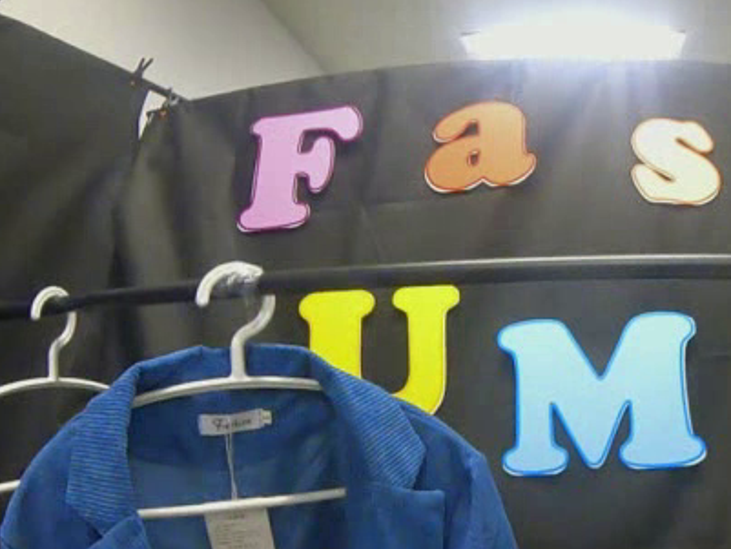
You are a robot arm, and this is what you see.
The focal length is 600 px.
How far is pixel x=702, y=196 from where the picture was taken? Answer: 39.1in.
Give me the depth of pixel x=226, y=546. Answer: 16.3in.
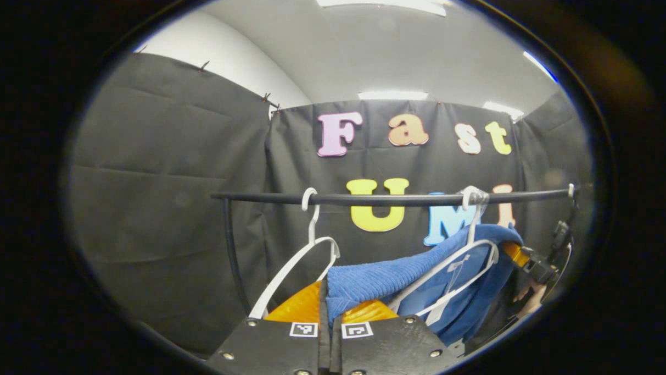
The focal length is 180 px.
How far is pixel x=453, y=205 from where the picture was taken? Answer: 8.0in.
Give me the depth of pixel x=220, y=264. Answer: 27.8in.
